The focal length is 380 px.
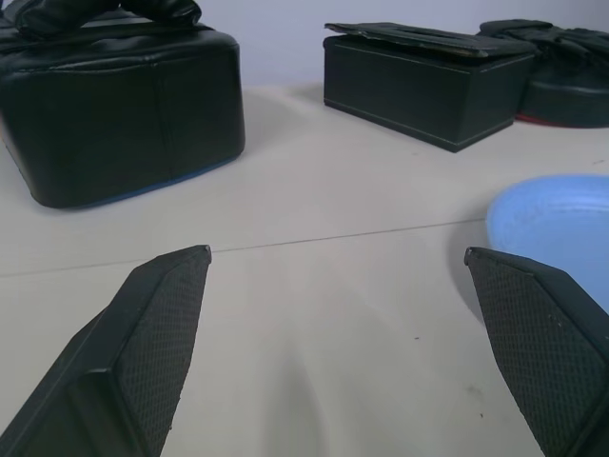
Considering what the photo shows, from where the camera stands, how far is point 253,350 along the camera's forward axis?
0.593ft

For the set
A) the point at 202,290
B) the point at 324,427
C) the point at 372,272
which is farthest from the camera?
the point at 372,272

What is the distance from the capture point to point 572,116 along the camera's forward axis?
422mm

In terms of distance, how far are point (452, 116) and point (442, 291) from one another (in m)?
0.223

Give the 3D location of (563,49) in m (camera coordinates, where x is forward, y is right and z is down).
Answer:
(0.412, 0.286, -0.200)

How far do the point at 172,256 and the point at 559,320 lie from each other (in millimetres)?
79

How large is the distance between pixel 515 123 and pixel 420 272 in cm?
32.0

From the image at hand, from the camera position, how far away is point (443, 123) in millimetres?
376

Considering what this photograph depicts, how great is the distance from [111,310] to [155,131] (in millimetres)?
273

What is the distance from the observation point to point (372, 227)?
0.266m

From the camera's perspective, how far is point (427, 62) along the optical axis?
0.365 metres

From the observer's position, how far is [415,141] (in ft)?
1.324

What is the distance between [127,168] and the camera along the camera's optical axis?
30.6cm

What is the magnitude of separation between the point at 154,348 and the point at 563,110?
0.502m

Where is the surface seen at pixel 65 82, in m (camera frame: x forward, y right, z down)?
(0.256, -0.165, -0.102)

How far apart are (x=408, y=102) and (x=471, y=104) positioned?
0.219ft

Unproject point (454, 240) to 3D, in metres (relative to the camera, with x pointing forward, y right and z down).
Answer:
(0.252, 0.100, 0.007)

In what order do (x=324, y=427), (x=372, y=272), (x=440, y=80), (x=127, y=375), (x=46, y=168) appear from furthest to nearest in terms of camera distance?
(x=440, y=80)
(x=46, y=168)
(x=372, y=272)
(x=324, y=427)
(x=127, y=375)

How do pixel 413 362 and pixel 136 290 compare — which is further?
pixel 413 362

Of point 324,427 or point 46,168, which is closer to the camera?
point 324,427

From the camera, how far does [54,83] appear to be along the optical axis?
25.4 cm

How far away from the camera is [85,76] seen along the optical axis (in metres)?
0.261

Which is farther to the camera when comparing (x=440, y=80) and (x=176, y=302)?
(x=440, y=80)
